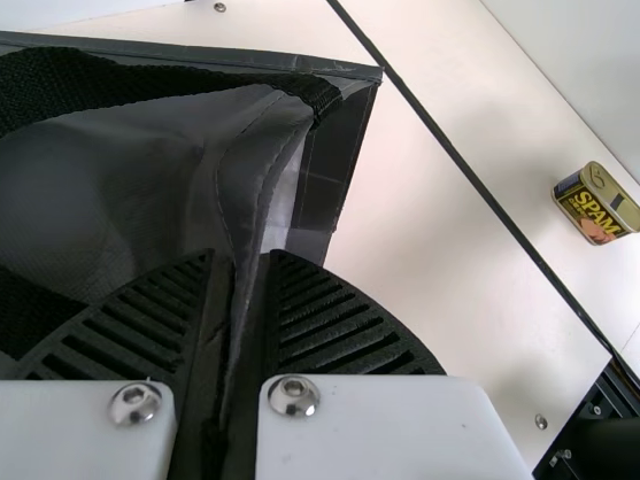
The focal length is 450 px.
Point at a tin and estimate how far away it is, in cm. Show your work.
Position in the image: (590, 195)
Edge pixels: (571, 175), (624, 235)
Apparent size = √((624 - 571)² + (235 - 175)²) = 80 px
True size ≈ 9.4 cm
Depth = focal length × true size / apparent size = 450 × 9.4 / 80 = 52.9 cm
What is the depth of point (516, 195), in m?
0.559
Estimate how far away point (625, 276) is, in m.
0.567
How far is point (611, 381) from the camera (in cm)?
48.9
